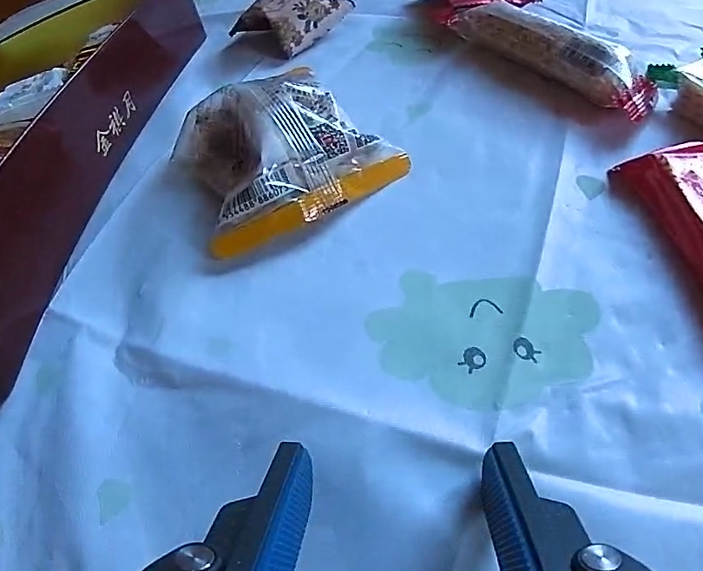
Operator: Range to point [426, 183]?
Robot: Somewhere near 7.7 inches.
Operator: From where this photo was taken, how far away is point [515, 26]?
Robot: Roughly 8.9 inches.
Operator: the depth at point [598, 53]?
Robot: Roughly 7.8 inches.
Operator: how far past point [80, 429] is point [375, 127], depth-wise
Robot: Point [375, 127] is 2.8 inches farther back.
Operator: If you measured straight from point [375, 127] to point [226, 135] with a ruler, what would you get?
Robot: I'd say 2.5 inches.
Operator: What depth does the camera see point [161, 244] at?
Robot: It's about 7.8 inches away.
